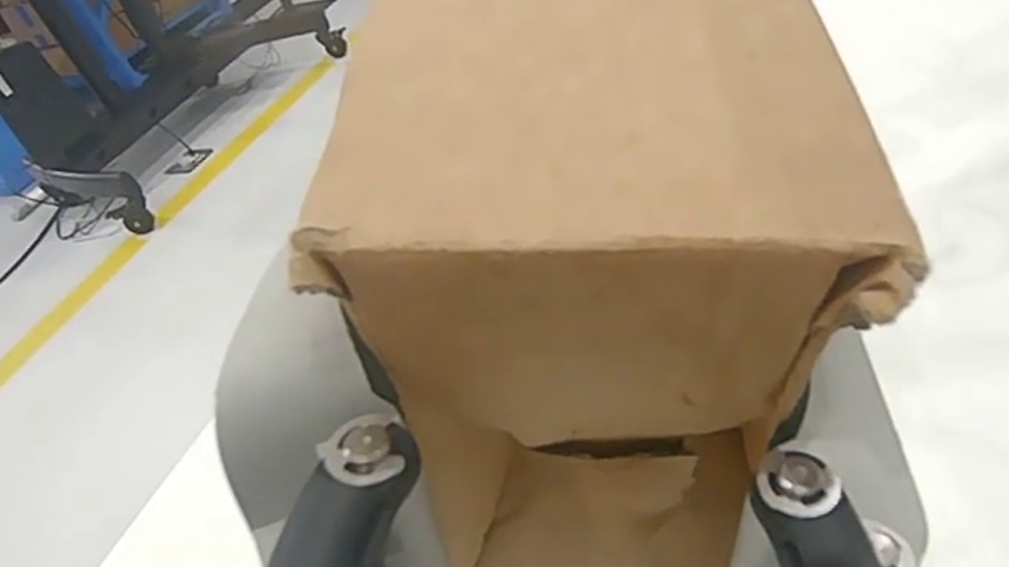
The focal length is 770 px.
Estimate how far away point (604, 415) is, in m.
0.102
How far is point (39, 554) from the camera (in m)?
1.249
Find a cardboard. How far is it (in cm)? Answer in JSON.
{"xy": [601, 197], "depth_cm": 8.3}
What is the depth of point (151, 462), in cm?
134.9
